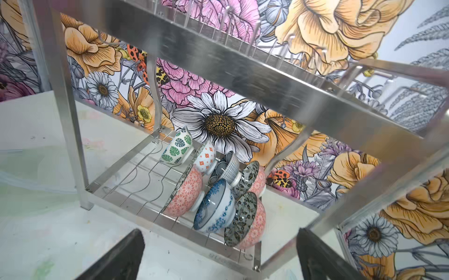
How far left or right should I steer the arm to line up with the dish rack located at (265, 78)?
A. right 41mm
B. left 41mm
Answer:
A
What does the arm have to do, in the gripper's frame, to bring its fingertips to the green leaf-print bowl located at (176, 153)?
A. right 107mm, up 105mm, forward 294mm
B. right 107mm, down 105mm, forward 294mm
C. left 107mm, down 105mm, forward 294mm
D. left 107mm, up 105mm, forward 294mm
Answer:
C
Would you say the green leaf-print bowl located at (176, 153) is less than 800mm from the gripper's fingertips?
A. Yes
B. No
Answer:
A
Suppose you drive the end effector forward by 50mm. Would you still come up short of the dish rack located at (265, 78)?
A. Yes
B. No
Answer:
A
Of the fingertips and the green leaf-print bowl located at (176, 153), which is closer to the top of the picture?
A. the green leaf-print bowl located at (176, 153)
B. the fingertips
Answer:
A
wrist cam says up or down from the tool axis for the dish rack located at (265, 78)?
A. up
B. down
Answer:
A
